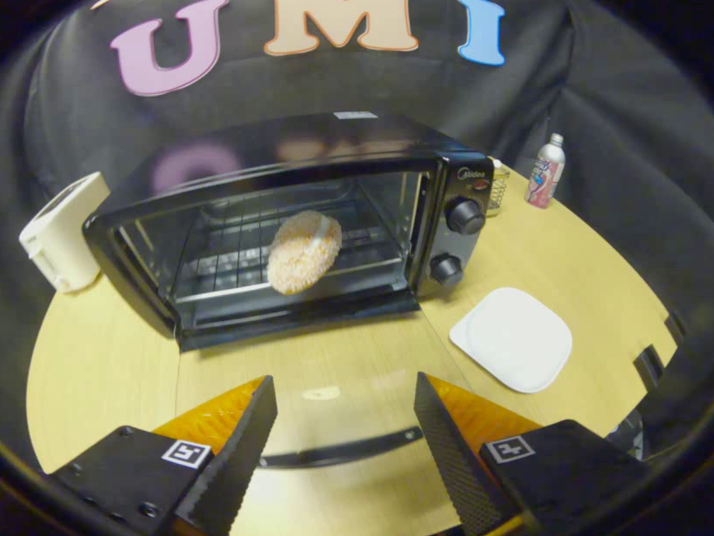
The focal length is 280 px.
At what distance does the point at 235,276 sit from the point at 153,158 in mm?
183

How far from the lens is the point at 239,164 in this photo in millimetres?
184

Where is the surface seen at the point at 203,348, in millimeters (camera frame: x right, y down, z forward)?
(-157, 94, 251)

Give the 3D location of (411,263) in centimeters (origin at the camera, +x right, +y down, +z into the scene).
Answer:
(5.5, -0.6, 28.0)

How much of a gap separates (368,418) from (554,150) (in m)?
0.611

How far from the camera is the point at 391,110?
60.0 centimetres

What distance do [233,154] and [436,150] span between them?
0.168 m

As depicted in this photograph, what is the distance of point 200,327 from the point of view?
0.258 meters

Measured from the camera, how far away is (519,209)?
512 mm

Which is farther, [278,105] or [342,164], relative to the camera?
[278,105]

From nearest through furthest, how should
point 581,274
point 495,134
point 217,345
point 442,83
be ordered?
point 217,345 < point 581,274 < point 442,83 < point 495,134

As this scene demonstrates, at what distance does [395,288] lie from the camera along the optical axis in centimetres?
30.5

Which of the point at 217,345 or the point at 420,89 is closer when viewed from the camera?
the point at 217,345

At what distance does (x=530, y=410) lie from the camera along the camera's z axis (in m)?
0.214

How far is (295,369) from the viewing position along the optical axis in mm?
267

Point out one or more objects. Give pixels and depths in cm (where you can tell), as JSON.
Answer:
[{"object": "black toaster oven", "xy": [273, 147], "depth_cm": 21.1}, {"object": "small glass jar", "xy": [498, 186]}, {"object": "bottle", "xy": [545, 171], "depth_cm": 45.5}, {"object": "white toaster", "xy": [63, 231]}, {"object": "round wooden table", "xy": [90, 374]}, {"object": "empty white plate", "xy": [513, 340], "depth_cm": 27.8}]

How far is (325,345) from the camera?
291 mm

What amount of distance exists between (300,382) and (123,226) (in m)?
0.226
